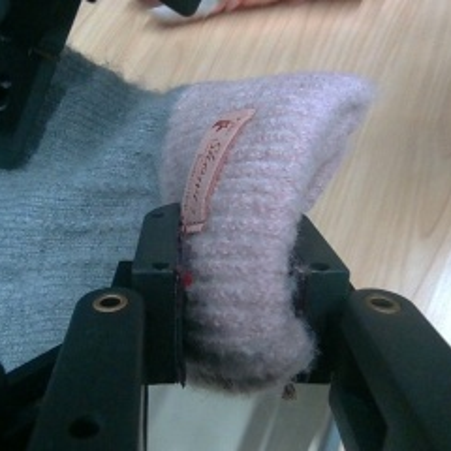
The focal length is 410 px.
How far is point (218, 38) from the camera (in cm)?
34.9
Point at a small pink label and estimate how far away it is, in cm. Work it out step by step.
Location: (215, 143)
Opposite edges: (182, 229), (234, 112)
Size in pixels = √((234 − 182)² + (229 − 112)²) = 128 px
Physical size ≈ 3.2 cm
Depth = focal length × physical size / size in pixels = 410 × 3.2 / 128 = 10.2 cm
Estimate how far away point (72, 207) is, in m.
0.13
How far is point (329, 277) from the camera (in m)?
0.07
